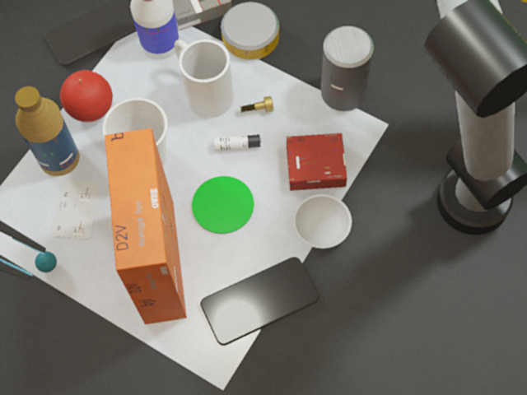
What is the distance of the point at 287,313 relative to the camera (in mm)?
1118

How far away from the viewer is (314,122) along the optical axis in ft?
4.079

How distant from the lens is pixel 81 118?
121.7 cm

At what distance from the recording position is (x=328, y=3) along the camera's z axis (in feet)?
4.361

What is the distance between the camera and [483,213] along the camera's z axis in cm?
113.9

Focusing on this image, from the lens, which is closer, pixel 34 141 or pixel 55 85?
pixel 34 141

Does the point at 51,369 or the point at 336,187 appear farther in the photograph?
the point at 336,187

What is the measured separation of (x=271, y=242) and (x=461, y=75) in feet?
1.532

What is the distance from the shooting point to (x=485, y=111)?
78.1 cm

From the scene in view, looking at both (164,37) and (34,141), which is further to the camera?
(164,37)

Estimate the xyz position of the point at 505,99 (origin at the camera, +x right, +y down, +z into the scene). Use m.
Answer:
(0.218, -0.089, 0.783)

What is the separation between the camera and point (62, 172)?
121.0 cm

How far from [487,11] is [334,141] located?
452 millimetres

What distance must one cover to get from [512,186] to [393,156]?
205 mm

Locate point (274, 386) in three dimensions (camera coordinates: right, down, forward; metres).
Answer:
(0.014, 0.236, 1.087)

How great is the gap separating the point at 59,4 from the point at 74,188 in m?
0.319

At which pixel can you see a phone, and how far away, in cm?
(258,300), 112.5 cm

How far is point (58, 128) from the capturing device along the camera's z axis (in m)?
1.126

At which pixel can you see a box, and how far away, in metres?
(144, 226), 0.956 metres
